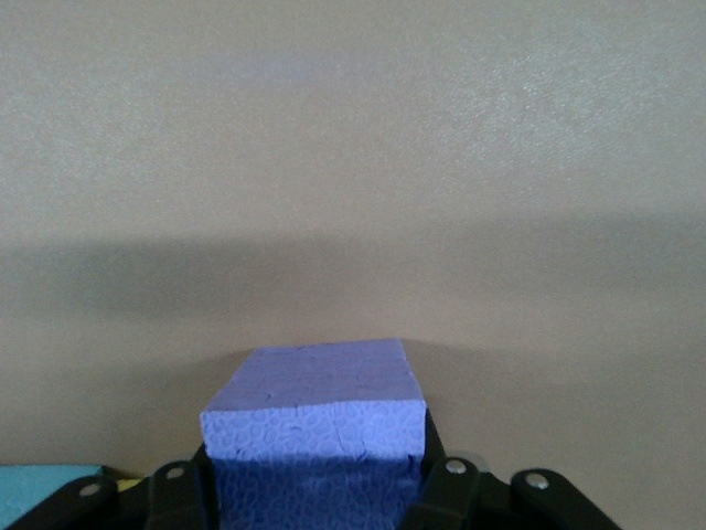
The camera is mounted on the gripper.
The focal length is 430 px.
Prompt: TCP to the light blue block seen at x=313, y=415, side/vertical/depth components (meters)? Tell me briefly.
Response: About 0.001 meters to the left, 0.025 meters up and 0.046 meters back.

